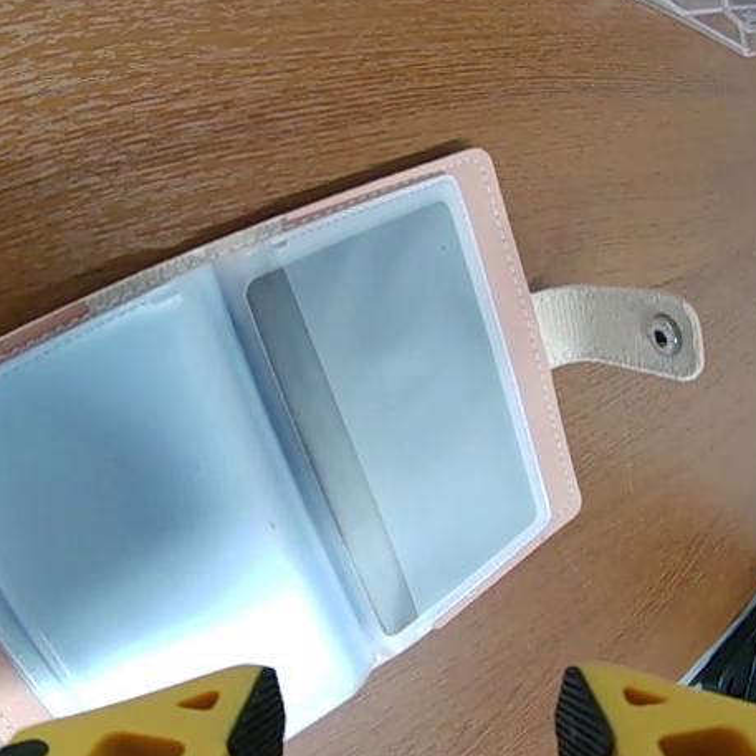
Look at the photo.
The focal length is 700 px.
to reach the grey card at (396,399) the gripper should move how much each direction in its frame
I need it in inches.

left by 0.4 inches; up by 0.2 inches; forward by 2.7 inches

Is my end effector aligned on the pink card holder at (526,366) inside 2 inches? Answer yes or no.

yes

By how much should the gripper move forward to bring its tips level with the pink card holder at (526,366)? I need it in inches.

3.8 inches

